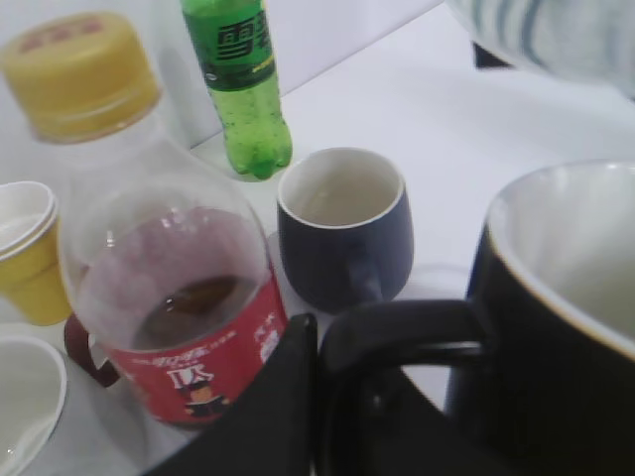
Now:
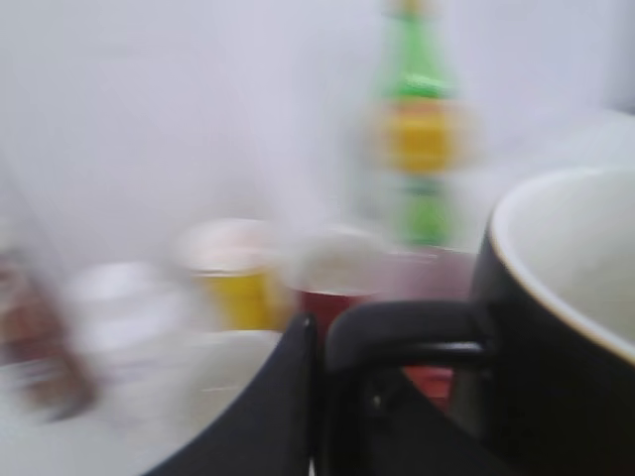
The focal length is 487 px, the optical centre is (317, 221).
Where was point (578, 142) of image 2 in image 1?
[397, 28]
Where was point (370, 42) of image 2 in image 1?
out of view
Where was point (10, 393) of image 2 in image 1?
out of view
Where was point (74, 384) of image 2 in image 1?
out of view
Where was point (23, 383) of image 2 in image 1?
out of view
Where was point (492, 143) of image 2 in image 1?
[308, 41]
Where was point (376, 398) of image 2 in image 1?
on the gripper
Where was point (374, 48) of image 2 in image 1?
out of view
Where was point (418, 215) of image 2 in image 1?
[228, 141]
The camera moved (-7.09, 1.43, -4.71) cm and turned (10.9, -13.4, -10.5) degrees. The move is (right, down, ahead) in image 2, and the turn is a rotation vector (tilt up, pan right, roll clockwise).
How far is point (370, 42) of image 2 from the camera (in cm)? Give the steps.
Match in image 1: out of view, so can't triangulate
Depth by eye: about 47.8 cm
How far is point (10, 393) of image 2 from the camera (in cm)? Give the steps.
Match in image 1: out of view, so can't triangulate
Depth by eye: about 39.7 cm
